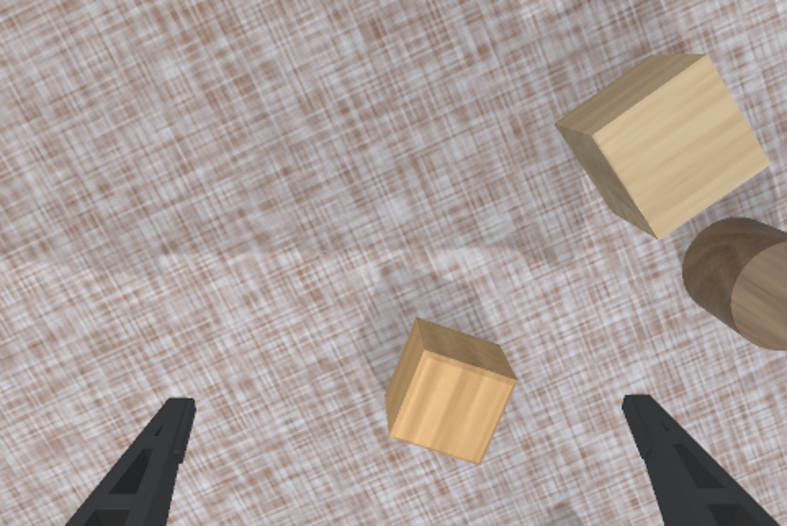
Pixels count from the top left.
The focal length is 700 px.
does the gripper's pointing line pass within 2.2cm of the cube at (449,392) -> Yes.
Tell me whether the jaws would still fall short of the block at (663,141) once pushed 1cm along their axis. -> Yes.
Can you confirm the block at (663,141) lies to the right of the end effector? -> Yes.
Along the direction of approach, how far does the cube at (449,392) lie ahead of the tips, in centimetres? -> 0.8cm.
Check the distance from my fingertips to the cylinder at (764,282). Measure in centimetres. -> 8.9cm.
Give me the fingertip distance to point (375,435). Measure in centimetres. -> 4.5cm.
